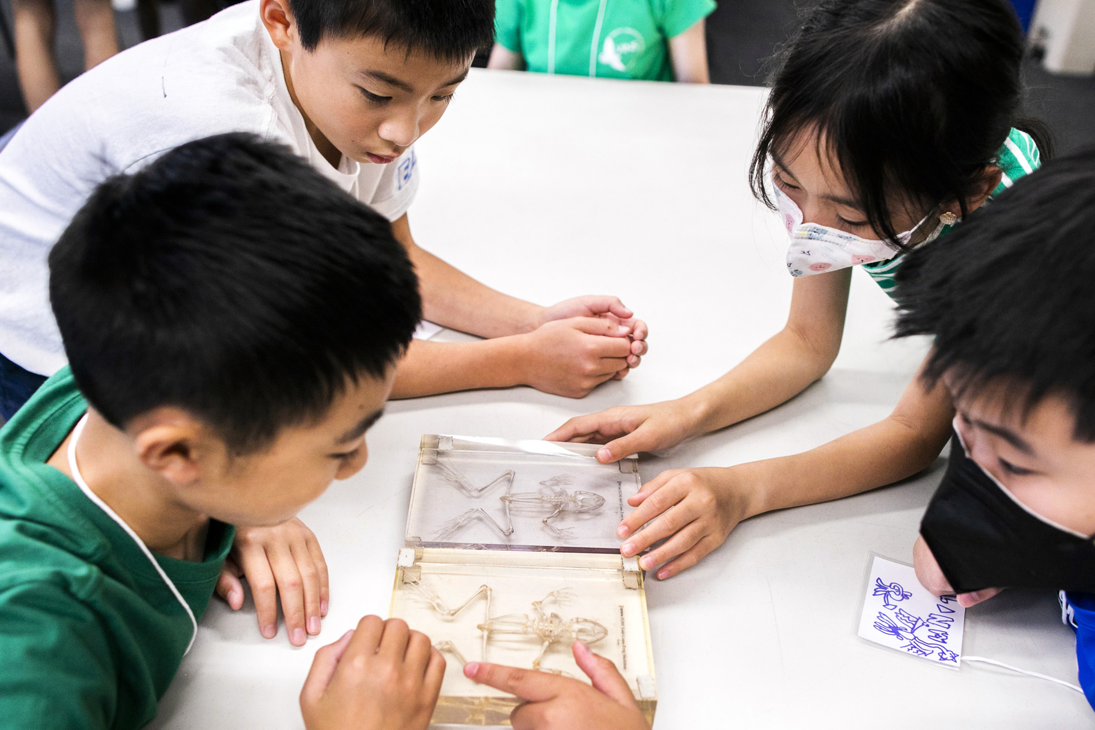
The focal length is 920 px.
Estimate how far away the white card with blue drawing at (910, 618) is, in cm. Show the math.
Edge pixels: (863, 595), (963, 627)
True size ≈ 10.1 cm
Size in pixels = √((963 − 863)² + (627 − 595)²) = 105 px
Distance = focal length × true size / size in pixels = 920 × 10.1 / 105 = 88.5 cm
